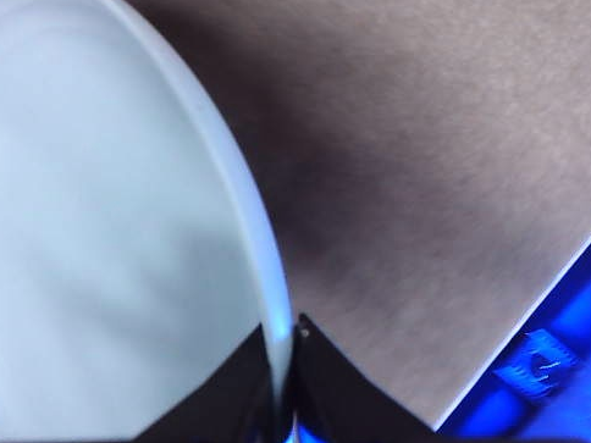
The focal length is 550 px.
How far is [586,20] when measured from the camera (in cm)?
22.5

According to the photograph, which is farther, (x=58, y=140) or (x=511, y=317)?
(x=511, y=317)

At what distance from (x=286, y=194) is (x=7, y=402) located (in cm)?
13.6

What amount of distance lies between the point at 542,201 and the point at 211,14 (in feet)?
0.550

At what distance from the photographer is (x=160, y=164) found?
6.05 inches

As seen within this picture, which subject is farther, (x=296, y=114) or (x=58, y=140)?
(x=296, y=114)

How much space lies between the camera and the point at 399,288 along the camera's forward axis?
0.753 feet

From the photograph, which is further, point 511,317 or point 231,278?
point 511,317

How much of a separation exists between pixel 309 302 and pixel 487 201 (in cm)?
8.4

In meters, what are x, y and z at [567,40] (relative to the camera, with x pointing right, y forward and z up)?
(0.109, 0.226, 0.073)

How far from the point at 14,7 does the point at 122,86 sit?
44 millimetres

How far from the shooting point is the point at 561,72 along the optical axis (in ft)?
0.738

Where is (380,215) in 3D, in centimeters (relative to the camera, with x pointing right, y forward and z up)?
(3.6, 23.4, 0.3)

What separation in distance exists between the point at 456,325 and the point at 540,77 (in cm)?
10.6

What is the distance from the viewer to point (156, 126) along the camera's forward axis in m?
0.150

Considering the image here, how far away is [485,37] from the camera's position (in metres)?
0.232

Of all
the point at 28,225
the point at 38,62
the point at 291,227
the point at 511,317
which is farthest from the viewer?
the point at 291,227

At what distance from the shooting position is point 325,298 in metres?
0.236

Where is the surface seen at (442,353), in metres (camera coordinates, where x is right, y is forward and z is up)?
(0.059, 0.224, -0.053)

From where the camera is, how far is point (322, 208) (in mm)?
239

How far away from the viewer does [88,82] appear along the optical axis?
0.527ft

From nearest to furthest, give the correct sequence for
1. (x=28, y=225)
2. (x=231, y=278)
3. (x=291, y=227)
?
1. (x=231, y=278)
2. (x=28, y=225)
3. (x=291, y=227)

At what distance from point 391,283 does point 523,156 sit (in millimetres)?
73
